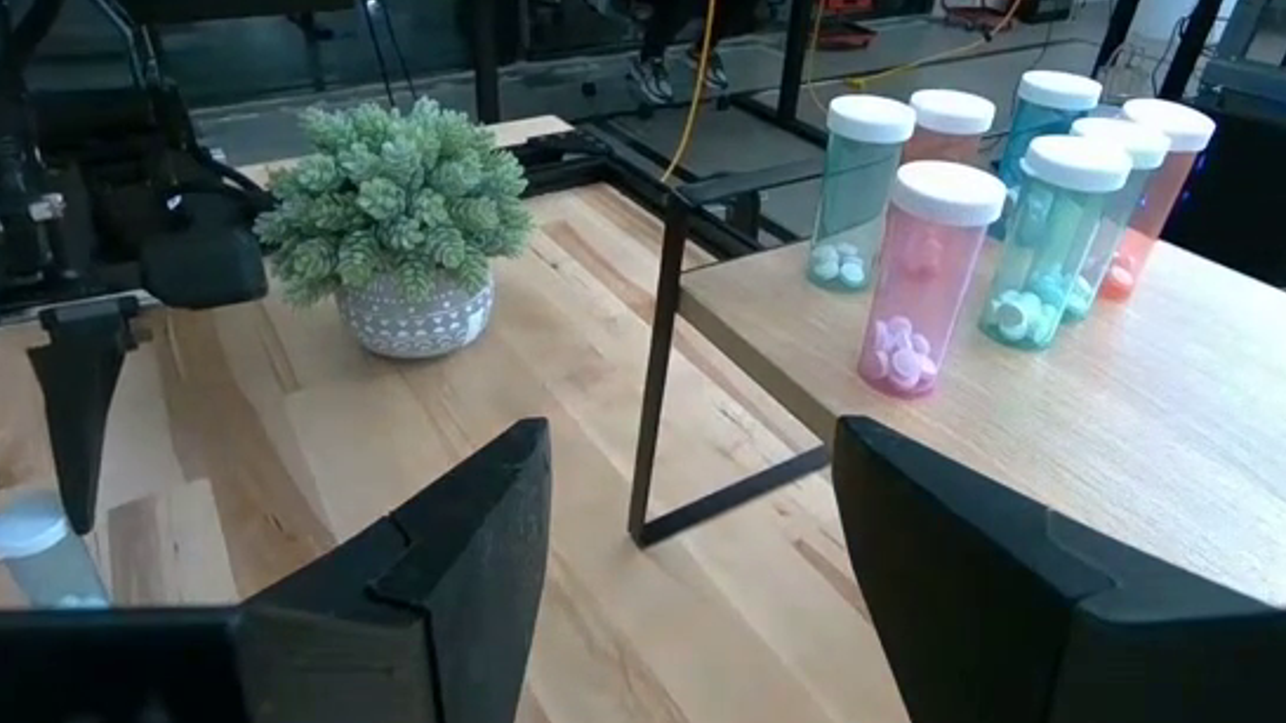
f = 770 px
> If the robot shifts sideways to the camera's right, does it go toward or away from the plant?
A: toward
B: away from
B: away from
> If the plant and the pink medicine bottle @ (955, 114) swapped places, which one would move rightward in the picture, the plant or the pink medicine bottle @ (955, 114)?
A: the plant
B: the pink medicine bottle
A: the plant
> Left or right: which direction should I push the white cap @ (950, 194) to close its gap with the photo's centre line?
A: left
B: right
A: left
